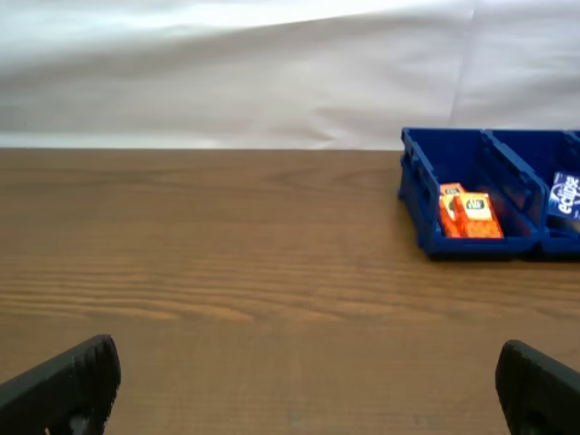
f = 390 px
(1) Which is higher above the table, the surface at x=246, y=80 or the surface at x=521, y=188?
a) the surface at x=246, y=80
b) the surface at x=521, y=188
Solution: a
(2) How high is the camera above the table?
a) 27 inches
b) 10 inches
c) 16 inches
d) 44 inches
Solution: b
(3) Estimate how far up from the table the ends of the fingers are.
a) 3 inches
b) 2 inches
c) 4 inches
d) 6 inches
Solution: d
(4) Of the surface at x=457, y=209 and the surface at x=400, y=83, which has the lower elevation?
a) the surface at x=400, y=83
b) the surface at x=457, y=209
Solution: b
